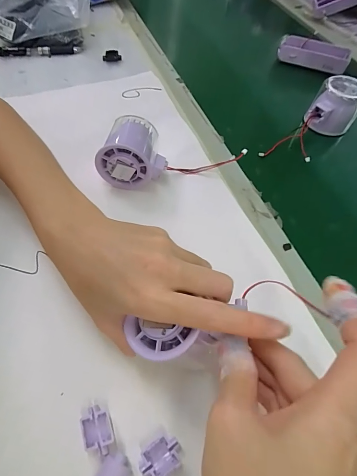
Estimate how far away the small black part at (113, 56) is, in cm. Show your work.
Opposite edges: (102, 56), (121, 56)
Actual span ≈ 3.1 cm
Span in the image = 121 − 102 = 19 px
Focal length ≈ 300 px
Distance = focal length × actual span ÷ span in the image = 300 × 3.1 ÷ 19 = 48.9 cm
